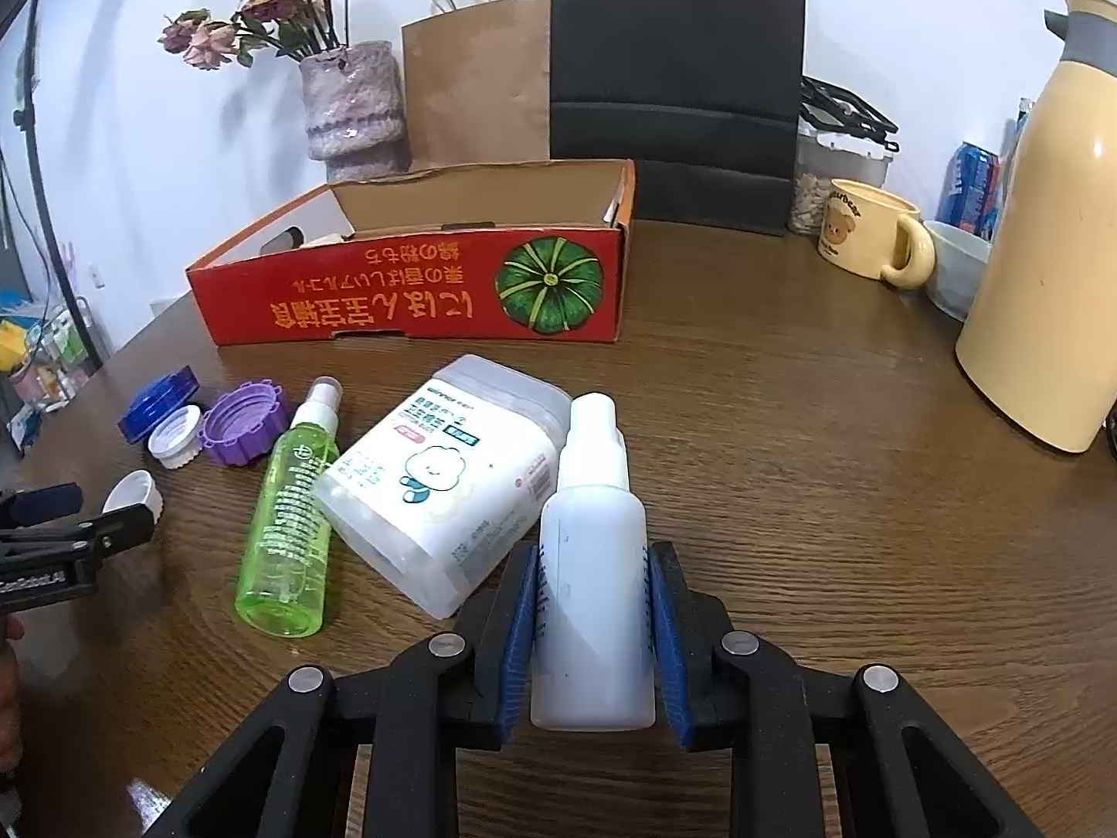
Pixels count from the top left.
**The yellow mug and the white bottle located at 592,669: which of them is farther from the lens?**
yellow mug

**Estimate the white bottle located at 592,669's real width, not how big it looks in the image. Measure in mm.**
25

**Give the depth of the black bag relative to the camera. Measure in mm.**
336

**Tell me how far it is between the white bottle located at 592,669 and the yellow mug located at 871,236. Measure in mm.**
425

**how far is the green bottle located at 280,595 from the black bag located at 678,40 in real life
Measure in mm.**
511

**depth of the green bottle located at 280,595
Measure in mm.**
119

